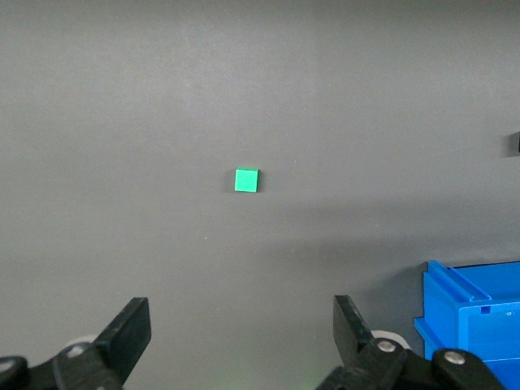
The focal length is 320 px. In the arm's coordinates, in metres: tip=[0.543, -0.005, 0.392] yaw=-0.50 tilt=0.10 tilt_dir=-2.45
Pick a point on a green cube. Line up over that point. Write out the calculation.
Green cube: at (246, 178)
Going straight down, the gripper lands at: (265, 192)
Error right in the picture ≈ -0.031 m
Error up in the picture ≈ 0.026 m
Picture right, in the arm's axes = (cos(yaw), sin(yaw)) = (cos(-0.50), sin(-0.50)) = (0.878, -0.479)
Picture up, in the arm's axes = (-sin(yaw), cos(yaw)) = (0.479, 0.878)
Move = error right × picture right + error up × picture up = -0.031 × (0.878, -0.479) + 0.026 × (0.479, 0.878) = (-0.015, 0.038) m
Goal = tip + move = (0.543, -0.005) + (-0.015, 0.038) = (0.528, 0.033) m
Distance to move = √((-0.015)² + 0.038²) = 0.041 m
Lined up before moving (within 0.02 m)? 0.041 ≥ 0.02, so no
